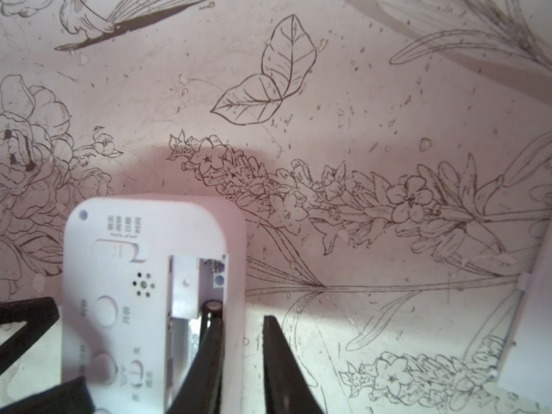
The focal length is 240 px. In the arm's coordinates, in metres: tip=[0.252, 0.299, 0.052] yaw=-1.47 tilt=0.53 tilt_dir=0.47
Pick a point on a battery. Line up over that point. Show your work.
Battery: at (213, 305)
Going straight down, the gripper lands at: (260, 292)
Gap right in the picture ≈ -0.013 m
Gap up in the picture ≈ 0.007 m (measured in the arm's xy plane; from this camera angle, the point appears below the landing spot)
Picture right, in the arm's axes = (cos(yaw), sin(yaw)) = (cos(-1.47), sin(-1.47)) = (0.101, -0.995)
Picture up, in the arm's axes = (-sin(yaw), cos(yaw)) = (0.995, 0.101)
Move = gap right × picture right + gap up × picture up = -0.013 × (0.101, -0.995) + 0.007 × (0.995, 0.101) = (0.006, 0.014) m
Goal = tip + move = (0.252, 0.299) + (0.006, 0.014) = (0.258, 0.313) m
Distance to move = √(0.006² + 0.014²) = 0.015 m
Lined up already (within 0.02 m)? 0.015 < 0.02, so yes
